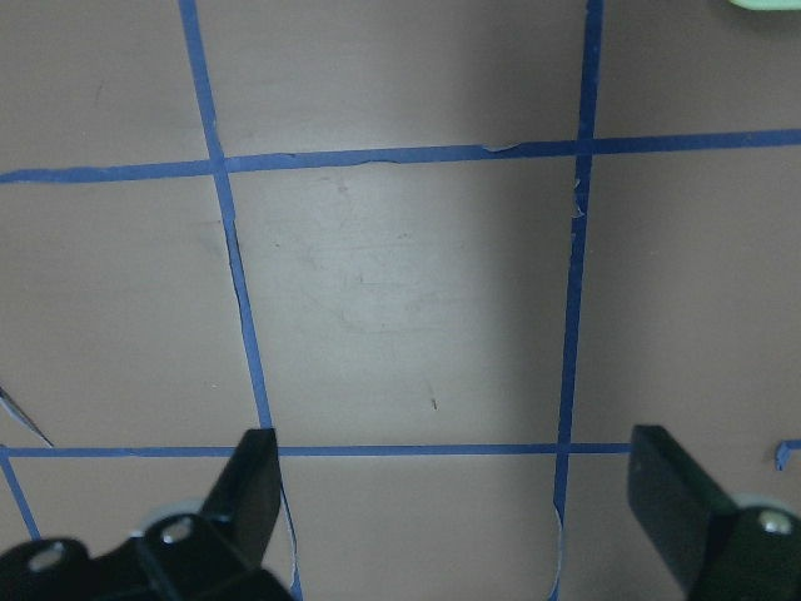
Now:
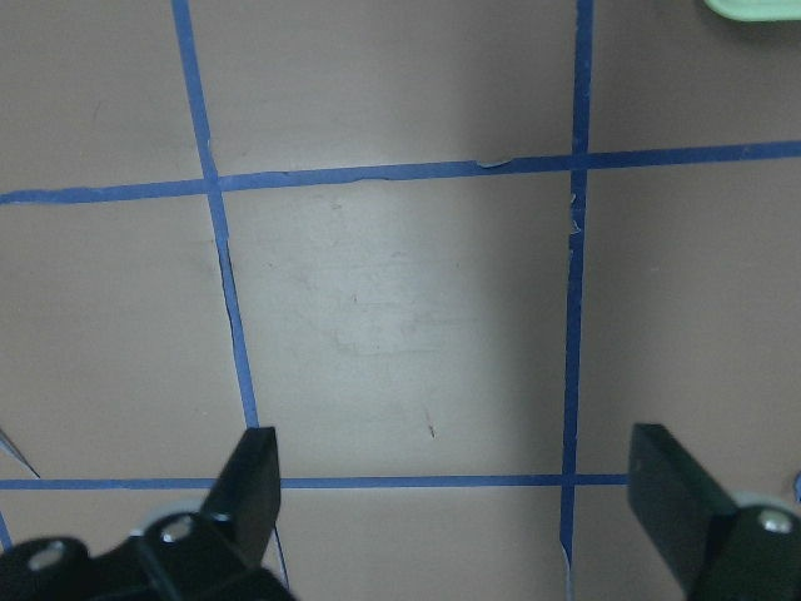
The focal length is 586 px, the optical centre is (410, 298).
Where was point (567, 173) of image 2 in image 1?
[572, 158]
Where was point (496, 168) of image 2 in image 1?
[502, 152]
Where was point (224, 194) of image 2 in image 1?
[230, 175]
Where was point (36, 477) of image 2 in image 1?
[50, 446]
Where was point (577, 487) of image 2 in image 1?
[571, 455]
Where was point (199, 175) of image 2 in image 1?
[205, 156]
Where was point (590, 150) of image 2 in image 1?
[595, 136]
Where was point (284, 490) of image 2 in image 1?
[292, 458]
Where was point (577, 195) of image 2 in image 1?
[581, 180]
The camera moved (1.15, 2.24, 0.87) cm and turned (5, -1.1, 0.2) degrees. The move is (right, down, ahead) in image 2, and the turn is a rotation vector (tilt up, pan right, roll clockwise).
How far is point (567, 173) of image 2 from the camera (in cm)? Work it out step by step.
In image 1: (572, 158)
Lens distortion: small
With the camera's turn undone = (572, 158) rotated by (-5, 1.1, -0.2) degrees = (581, 210)
Shift in y = 210 - 173 = 37 px
Pixels from centre = 210 - 298 = -88 px
Depth = (focal length · move down - pixels from centre · move ahead) / shift = (586 · 2.24 - (-88) · 0.87) / 37 = (1312.64 - (-76.56)) / 37 = 1389.2 / 37 = 37.5 cm
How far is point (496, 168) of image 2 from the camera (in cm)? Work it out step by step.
In image 1: (502, 152)
Lens distortion: small
With the camera's turn undone = (502, 152) rotated by (-5, 1.1, -0.2) degrees = (511, 205)
Shift in y = 205 - 168 = 37 px
Pixels from centre = 205 - 298 = -93 px
Depth = (focal length · move down - pixels from centre · move ahead) / shift = (586 · 2.24 - (-93) · 0.87) / 37 = (1312.64 - (-80.91)) / 37 = 1393.55 / 37 = 37.7 cm
